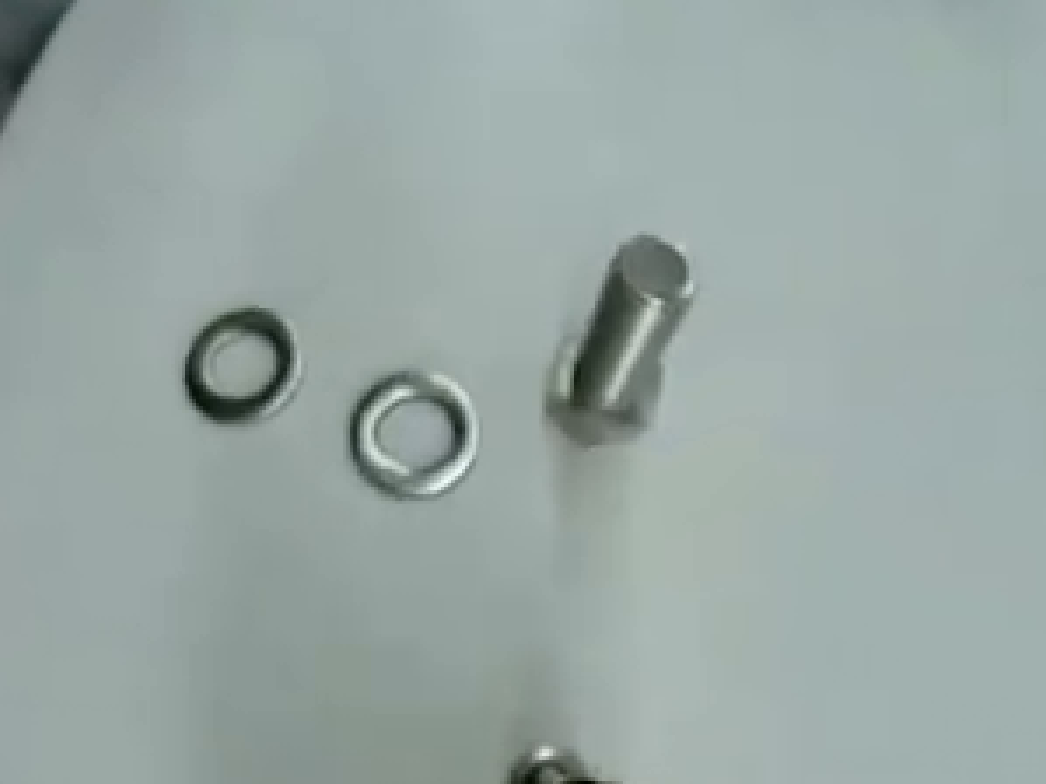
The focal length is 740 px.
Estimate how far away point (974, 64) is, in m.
0.298
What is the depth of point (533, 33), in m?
0.252
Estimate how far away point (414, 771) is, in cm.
17.5
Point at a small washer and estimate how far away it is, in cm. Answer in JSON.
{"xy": [404, 477], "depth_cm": 19.5}
